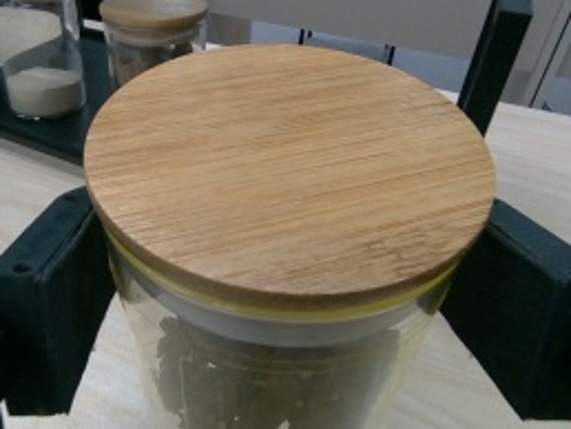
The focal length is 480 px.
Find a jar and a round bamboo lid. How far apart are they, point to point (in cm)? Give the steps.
Jar: at (151, 21), depth ≈ 27.5 cm
Round bamboo lid: at (291, 173), depth ≈ 6.4 cm
Difference in the image plane ≈ 10.5 cm
Depth difference = 27.5 - 6.4 = 21.1 cm
Straight-line distance = sqrt(difference in the image plane^2 + depth difference^2) = sqrt(10.5^2 + 21.1^2) = 23.6 cm
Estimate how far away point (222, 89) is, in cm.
7.9
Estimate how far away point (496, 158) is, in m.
0.36
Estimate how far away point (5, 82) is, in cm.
34.3
